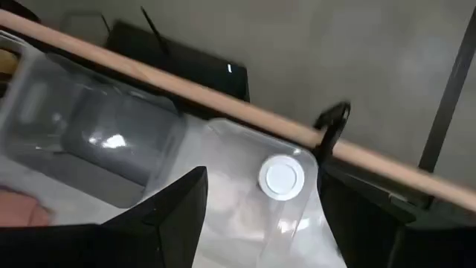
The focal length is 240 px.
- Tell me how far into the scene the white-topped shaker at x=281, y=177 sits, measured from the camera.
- Roughly 238 mm.
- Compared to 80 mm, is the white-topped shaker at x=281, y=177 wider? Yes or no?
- No.
